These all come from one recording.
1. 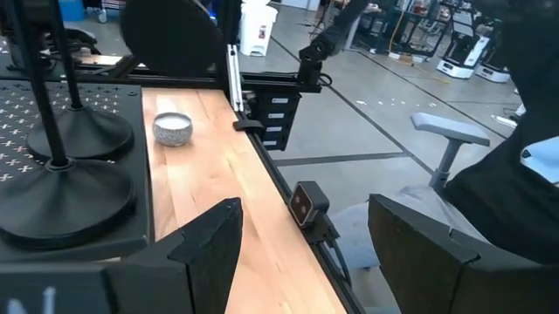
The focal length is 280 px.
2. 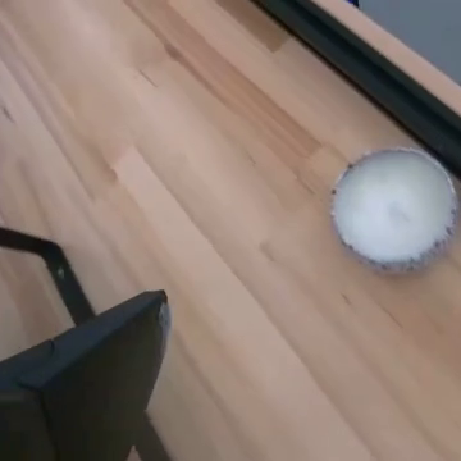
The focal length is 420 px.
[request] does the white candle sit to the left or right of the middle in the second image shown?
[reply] Right
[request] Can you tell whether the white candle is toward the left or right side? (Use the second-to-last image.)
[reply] Left
